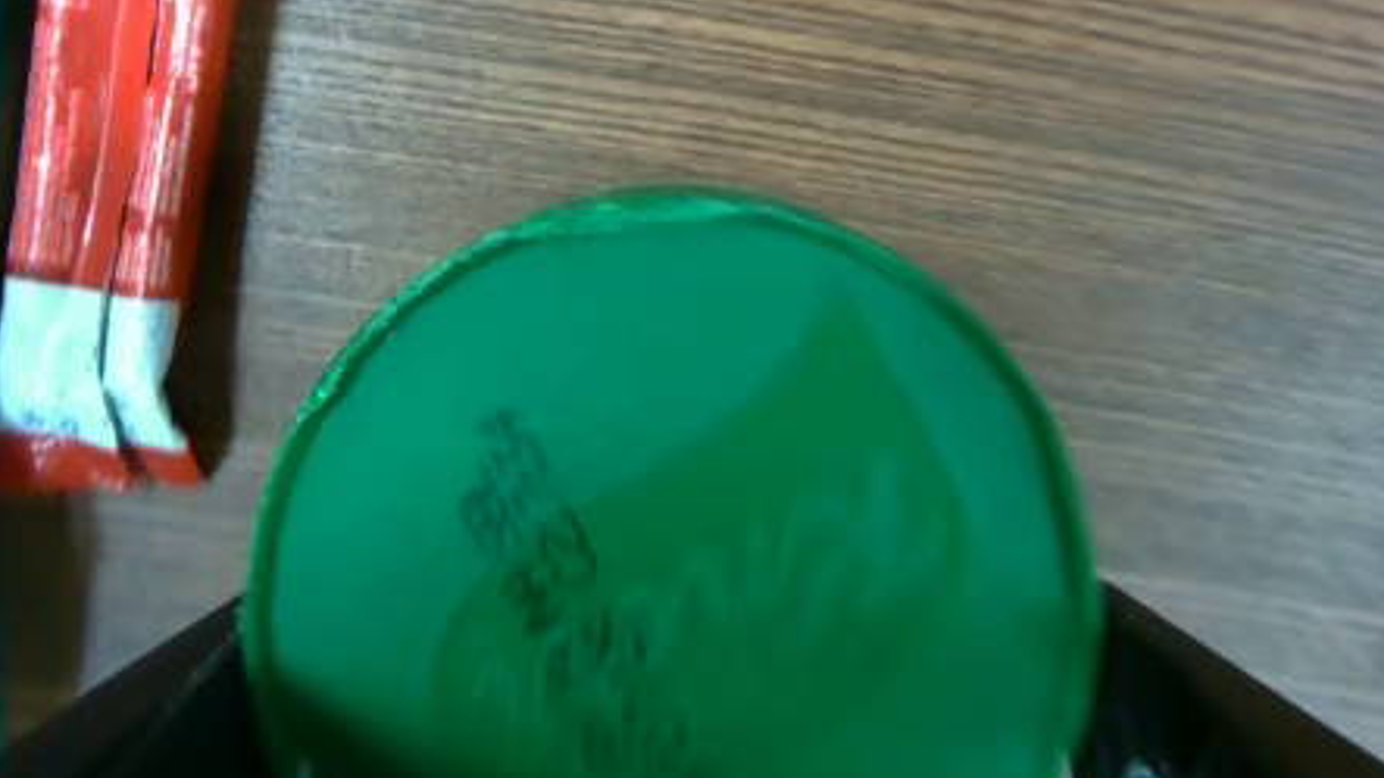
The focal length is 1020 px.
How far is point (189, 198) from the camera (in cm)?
15.1
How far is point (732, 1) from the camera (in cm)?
15.7
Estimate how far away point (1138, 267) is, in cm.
16.0
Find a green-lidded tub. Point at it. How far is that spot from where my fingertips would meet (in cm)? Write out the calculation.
Where the fingertips would meet: pixel (684, 629), depth ~ 9.5 cm
Green-lidded tub: pixel (673, 482), depth ~ 7.5 cm
Ahead = object depth - fingertip depth = 7.5 - 9.5 = -2.0 cm
Right of the fingertips ~ -0.1 cm
Down from the fingertips ~ -1.8 cm
Total distance = sqrt(ahead**2 + right**2 + down**2) = sqrt((-2.0)**2 + (-0.1)**2 + (-1.8)**2) = 2.7 cm
